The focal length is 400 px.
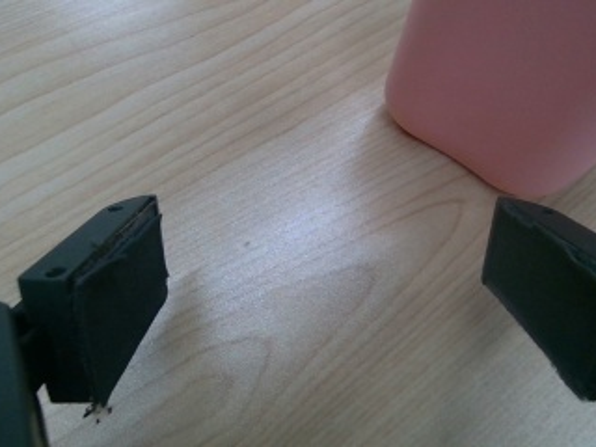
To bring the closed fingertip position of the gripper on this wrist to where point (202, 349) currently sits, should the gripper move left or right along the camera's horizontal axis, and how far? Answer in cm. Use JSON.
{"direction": "left", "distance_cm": 3.7}

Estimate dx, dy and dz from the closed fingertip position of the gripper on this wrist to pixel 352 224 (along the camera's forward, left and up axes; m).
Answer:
(0.015, -0.007, 0.006)

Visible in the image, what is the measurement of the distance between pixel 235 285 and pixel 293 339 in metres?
0.023

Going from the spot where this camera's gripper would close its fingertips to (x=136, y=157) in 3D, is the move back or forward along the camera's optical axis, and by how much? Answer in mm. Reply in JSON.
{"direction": "forward", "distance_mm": 21}

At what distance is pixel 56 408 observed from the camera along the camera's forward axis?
101 millimetres

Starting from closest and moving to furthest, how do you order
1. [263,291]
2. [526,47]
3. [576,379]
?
[576,379] < [526,47] < [263,291]

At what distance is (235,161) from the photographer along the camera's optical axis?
0.443ft

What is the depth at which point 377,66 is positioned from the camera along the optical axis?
156 millimetres

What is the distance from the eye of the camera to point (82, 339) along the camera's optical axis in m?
0.066

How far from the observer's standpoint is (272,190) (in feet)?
0.430

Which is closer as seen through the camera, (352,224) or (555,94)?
(555,94)

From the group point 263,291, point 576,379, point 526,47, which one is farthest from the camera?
point 263,291

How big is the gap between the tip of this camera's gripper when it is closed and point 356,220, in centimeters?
1.9

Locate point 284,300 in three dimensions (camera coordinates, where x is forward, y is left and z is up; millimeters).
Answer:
(116, 4, -22)

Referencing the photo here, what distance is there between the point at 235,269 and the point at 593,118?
3.92 inches

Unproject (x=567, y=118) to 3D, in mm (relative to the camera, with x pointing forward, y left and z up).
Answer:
(98, -66, 26)

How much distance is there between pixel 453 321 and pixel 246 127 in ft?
0.300

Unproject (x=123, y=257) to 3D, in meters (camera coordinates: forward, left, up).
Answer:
(0.079, 0.034, -0.007)

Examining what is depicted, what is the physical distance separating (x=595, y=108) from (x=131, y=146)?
0.132 meters

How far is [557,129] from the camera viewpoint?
0.102 m

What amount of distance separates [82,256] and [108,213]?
0.018 meters

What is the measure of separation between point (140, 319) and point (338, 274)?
0.057m

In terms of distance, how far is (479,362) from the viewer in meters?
0.112

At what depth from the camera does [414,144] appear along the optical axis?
5.57 inches

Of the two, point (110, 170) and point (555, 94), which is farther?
point (110, 170)

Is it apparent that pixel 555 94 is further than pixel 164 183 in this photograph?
No

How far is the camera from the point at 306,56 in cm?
15.6
